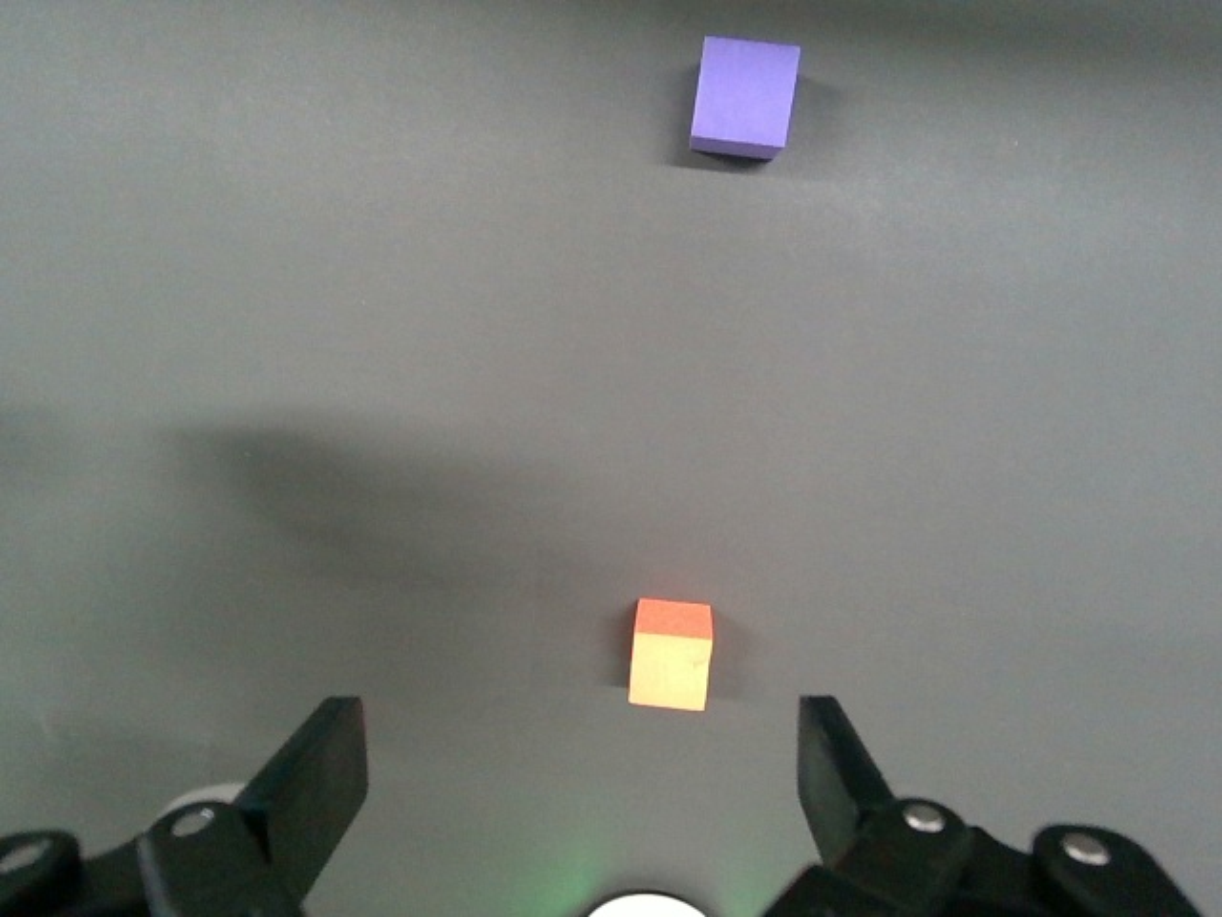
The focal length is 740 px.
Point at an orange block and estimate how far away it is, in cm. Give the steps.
Position in the image: (673, 635)
Opposite edges: (666, 706), (676, 603)
Apparent size = √((676 − 666)² + (706 − 603)²) = 103 px
Physical size ≈ 8.1 cm
Distance from the camera = focal length × physical size / apparent size = 740 × 8.1 / 103 = 58.2 cm
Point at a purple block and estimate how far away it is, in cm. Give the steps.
Position in the image: (749, 77)
Opposite edges: (698, 92), (791, 104)
Apparent size = √((791 − 698)² + (104 − 92)²) = 94 px
Physical size ≈ 6.1 cm
Distance from the camera = focal length × physical size / apparent size = 740 × 6.1 / 94 = 48.0 cm
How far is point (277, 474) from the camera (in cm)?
62.4
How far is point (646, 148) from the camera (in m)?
0.537
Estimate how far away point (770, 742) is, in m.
0.645
